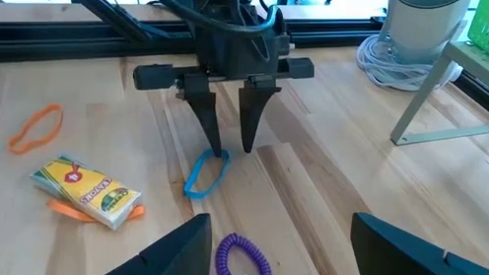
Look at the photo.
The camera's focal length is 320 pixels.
Question: Width across the yellow packet, please. Report lengths in centimetres.
Answer: 4

